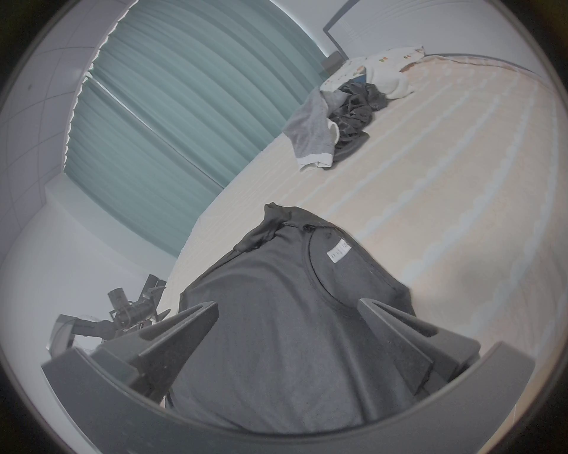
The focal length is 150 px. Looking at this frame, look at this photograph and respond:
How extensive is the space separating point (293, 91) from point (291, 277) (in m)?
1.619

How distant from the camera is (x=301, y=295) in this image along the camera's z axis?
194 millimetres

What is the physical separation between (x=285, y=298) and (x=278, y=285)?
27 mm

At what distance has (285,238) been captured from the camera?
0.936 feet

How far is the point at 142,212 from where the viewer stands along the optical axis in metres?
1.696

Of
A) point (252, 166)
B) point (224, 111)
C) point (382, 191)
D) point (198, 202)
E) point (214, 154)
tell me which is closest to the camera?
point (382, 191)

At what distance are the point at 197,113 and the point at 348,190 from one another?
1.646 meters

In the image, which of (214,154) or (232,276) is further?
(214,154)

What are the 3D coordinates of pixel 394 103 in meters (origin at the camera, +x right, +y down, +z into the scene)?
(0.311, -0.346, 0.294)

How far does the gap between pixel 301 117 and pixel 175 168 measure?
1691 mm

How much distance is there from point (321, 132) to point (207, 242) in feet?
2.090

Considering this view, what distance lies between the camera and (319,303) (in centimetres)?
17.0

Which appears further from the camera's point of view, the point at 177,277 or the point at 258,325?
the point at 177,277

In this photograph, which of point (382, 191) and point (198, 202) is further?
point (198, 202)

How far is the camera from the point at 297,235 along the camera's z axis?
0.875 feet

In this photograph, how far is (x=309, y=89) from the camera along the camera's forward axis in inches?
44.56

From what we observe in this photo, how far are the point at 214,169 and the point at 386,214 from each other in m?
1.732

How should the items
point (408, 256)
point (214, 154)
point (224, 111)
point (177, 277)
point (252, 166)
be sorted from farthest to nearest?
1. point (214, 154)
2. point (224, 111)
3. point (252, 166)
4. point (177, 277)
5. point (408, 256)

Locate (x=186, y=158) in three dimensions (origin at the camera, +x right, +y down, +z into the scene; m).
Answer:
(-1.035, -0.734, 1.387)

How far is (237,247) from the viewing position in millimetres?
366

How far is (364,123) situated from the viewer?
318mm

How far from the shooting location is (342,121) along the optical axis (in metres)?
0.305

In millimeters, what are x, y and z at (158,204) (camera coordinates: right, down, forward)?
(-1662, -293, 1674)
